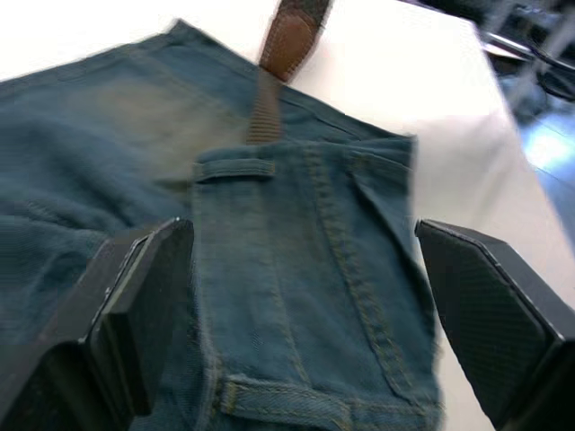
**nearer the camera? pixel (136, 363) or pixel (232, 383)**
Pixel (136, 363)

**Does the gap between the lens and pixel (532, 289) exceed 3.7 centimetres? (Y/N)**
Y

**Estimate the distance from the camera to pixel (183, 129). Round it.**
29 centimetres

**distance camera pixel (535, 320)
Round it.**
6 centimetres

**Depth to pixel (241, 244), please. Round it.**
21 centimetres

